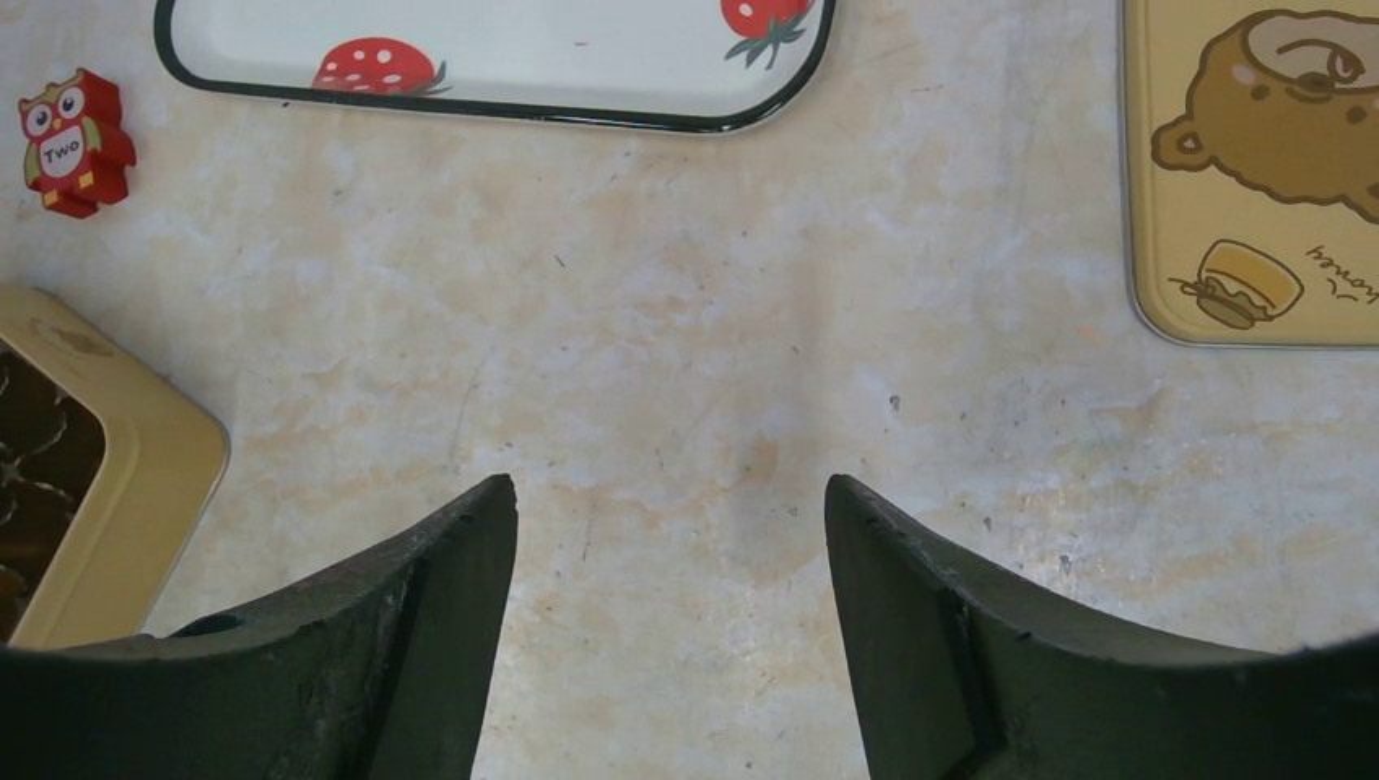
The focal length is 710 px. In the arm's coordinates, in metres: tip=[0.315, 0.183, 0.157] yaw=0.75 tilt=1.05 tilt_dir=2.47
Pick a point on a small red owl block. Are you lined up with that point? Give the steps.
Small red owl block: at (73, 142)
Spot straight below the gripper: (768, 501)
Error right in the picture: about -0.363 m
Error up in the picture: about 0.190 m
Picture right, in the arm's axes = (cos(yaw), sin(yaw)) = (cos(0.75), sin(0.75)) = (0.732, 0.682)
Picture up, in the arm's axes = (-sin(yaw), cos(yaw)) = (-0.682, 0.732)
Move = error right * picture right + error up * picture up = -0.363 * (0.732, 0.682) + 0.190 * (-0.682, 0.732) = (-0.395, -0.108) m
Goal = tip + move = (0.315, 0.183) + (-0.395, -0.108) = (-0.080, 0.075) m
Length of the move = sqrt((-0.395)^2 + (-0.108)^2) = 0.409 m
Lined up (within 0.02 m)? 0.409 >= 0.02, so no
